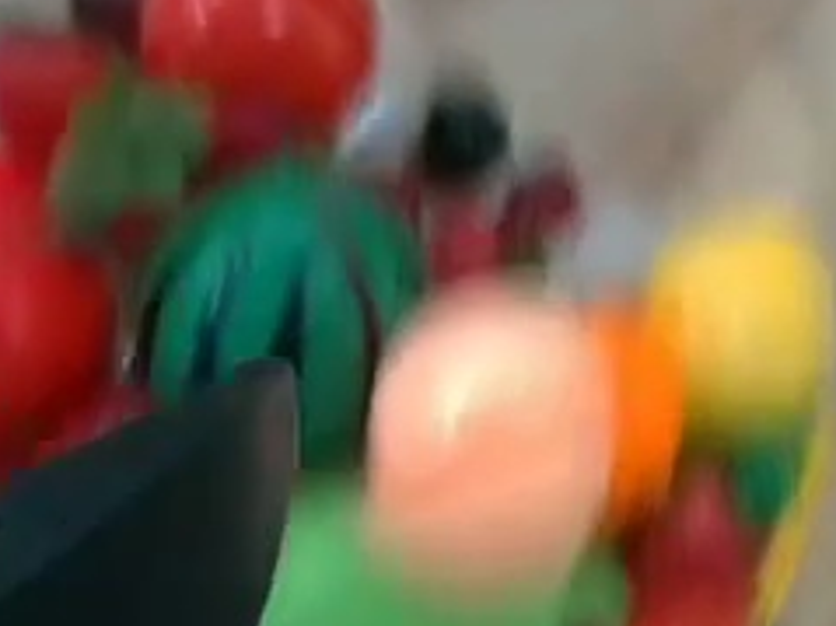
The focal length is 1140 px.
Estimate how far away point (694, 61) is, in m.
0.353
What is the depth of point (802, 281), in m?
0.281
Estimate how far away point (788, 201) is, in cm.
34.7
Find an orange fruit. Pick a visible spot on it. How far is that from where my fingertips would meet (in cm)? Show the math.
Where the fingertips would meet: at (685, 411), depth ~ 11.0 cm
Orange fruit: at (634, 344), depth ~ 26.3 cm
Ahead = object depth - fingertip depth = 26.3 - 11.0 = 15.3 cm
Right of the fingertips ~ 0.3 cm
Down from the fingertips ~ 1.1 cm
Total distance = sqrt(ahead**2 + right**2 + down**2) = sqrt(15.3**2 + 0.3**2 + 1.1**2) = 15.3 cm
